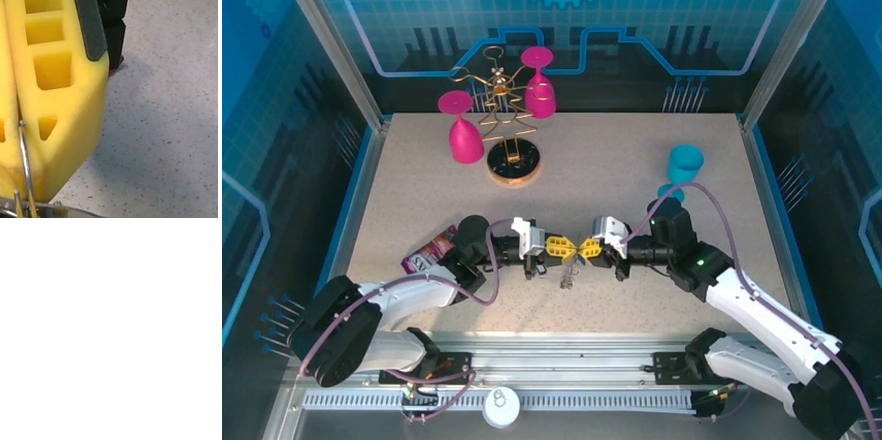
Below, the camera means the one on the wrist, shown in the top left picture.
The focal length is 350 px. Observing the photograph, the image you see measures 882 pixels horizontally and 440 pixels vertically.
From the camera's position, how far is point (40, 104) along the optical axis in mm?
84

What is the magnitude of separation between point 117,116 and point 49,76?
348mm

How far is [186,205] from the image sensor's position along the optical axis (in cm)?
37.4

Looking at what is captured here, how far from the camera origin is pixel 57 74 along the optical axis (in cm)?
9.3

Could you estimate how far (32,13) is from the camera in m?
0.094

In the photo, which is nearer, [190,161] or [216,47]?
[190,161]

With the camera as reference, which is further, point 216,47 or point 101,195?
point 216,47

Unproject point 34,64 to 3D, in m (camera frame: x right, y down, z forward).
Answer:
(-0.019, -0.012, 0.090)

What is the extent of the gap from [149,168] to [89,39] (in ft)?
1.040

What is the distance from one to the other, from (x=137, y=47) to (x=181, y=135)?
0.169 metres

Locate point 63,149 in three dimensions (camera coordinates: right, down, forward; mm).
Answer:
(-11, 10, 83)

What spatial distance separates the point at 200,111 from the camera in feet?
1.571

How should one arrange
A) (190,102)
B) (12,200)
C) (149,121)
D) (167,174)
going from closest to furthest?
(12,200) < (167,174) < (149,121) < (190,102)

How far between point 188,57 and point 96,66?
48.6 cm

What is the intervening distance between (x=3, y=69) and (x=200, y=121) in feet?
1.327

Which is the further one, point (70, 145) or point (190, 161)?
point (190, 161)

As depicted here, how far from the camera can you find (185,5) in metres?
0.669

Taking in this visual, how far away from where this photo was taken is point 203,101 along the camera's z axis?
1.617 feet

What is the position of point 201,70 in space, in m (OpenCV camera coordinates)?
(0.130, -0.055, 0.541)

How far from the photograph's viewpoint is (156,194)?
0.375 metres

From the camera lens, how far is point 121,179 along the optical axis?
376mm

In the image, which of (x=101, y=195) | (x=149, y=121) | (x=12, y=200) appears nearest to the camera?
(x=12, y=200)

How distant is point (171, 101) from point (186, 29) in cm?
18.7
